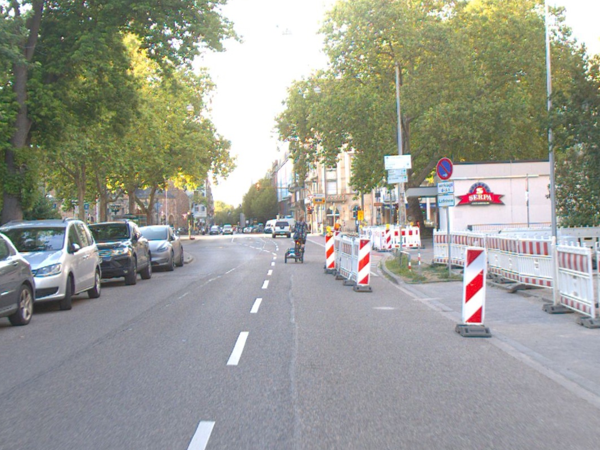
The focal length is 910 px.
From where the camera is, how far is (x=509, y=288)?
20.1 m

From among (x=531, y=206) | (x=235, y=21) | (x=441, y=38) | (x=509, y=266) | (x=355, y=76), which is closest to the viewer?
(x=509, y=266)

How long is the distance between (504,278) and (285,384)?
1378cm

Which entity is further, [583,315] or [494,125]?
[494,125]

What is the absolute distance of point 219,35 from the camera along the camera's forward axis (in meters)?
28.3

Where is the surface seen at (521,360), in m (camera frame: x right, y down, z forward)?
(2.53, 1.47, 10.35)

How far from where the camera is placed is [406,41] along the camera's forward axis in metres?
55.8

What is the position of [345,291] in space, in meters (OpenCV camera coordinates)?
(1.04, 1.44, 20.69)

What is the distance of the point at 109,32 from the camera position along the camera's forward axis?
95.6 feet

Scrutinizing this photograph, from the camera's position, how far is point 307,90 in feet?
214

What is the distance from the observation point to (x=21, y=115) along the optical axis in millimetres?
30677

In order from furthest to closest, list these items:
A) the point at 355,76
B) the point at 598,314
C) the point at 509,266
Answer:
1. the point at 355,76
2. the point at 509,266
3. the point at 598,314

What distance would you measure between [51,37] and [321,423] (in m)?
26.7

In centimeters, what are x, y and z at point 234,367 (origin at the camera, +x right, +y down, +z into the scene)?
(-69, 144, 966)

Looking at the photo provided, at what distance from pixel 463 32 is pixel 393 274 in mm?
41396

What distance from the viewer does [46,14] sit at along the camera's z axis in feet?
104

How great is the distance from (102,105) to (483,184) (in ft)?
81.0

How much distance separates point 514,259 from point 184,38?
50.4ft

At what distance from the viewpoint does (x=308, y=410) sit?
7.41 m

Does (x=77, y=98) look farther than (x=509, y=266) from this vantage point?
Yes

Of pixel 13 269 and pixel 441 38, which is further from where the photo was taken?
pixel 441 38

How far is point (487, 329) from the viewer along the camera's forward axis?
12.8 m

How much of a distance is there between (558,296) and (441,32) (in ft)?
144
